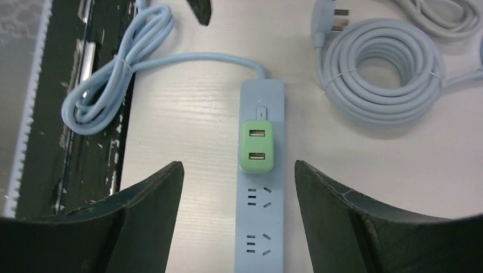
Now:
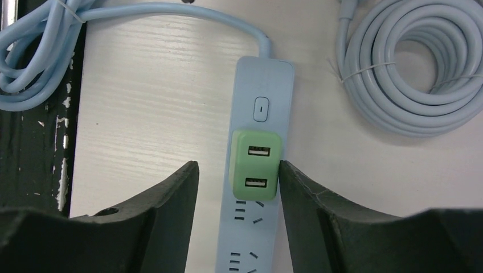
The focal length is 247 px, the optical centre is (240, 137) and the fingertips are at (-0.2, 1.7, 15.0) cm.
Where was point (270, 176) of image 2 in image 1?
[267, 151]
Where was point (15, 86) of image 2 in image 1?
[87, 117]
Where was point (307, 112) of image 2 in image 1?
[301, 119]
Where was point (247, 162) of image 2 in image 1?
[249, 141]
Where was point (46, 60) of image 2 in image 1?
[108, 98]
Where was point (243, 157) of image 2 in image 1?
[245, 139]
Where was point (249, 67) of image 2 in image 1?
[249, 86]
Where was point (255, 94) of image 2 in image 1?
[256, 104]
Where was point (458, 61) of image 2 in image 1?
[409, 65]
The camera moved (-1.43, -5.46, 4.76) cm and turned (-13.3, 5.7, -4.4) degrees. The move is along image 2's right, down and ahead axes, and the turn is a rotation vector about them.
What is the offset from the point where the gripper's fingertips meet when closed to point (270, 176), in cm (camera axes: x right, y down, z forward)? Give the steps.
In image 1: (267, 151)
Lens distortion: small
Corrected for the turn = (267, 151) rotated by (13.3, -5.7, 4.4) degrees = (243, 94)
Parallax in y = 94 - 176 = -82 px
Pixels from centre = 94 - 137 = -43 px
Depth = (focal length · move down - pixels from centre · move ahead) / parallax = (247 · (-5.46) - (-43) · 4.76) / (-82) = (-1348.62 - (-204.68)) / (-82) = -1143.94 / (-82) = 14.0 cm
Right of the camera = (x - centre x) · depth / focal length = (270 - 240) · 14.0 / 247 = 1.7 cm
Down from the camera = (y - centre y) · depth / focal length = (176 - 137) · 14.0 / 247 = 2.2 cm
Offset = (right, down, depth) - fingertips = (1.7, 2.2, 14.0) - (-0.2, 1.7, 15.0) = (1.9, 0.5, -1.0) cm
Between the fingers? yes
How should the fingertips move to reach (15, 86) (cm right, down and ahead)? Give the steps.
In image 1: (87, 117)
Lens distortion: small
Corrected for the turn = (87, 117) rotated by (13.3, -5.7, 4.4) degrees = (45, 39)
Parallax in y = 39 - 86 = -47 px
Pixels from centre = 39 - 137 = -98 px
Depth = (focal length · move down - pixels from centre · move ahead) / parallax = (247 · (-5.46) - (-98) · 4.76) / (-47) = (-1348.62 - (-466.48)) / (-47) = -882.14 / (-47) = 18.8 cm
Right of the camera ≈ -17.3 cm
Down from the camera ≈ -3.9 cm
Offset = (right, down, depth) - fingertips = (-17.3, -3.9, 18.8) - (-0.2, 1.7, 15.0) = (-17.1, -5.6, 3.8) cm
Between the fingers? no
